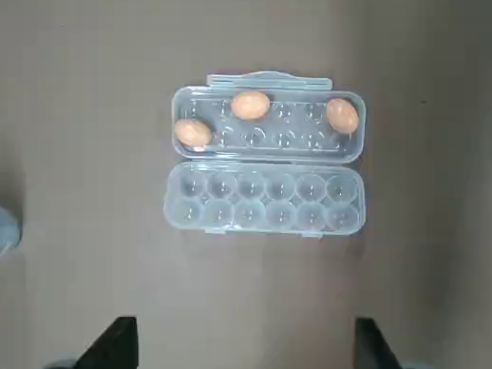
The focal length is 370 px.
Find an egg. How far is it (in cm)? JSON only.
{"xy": [250, 104], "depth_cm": 55.6}
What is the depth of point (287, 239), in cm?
61.8
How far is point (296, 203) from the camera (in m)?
0.579
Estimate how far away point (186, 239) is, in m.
0.625
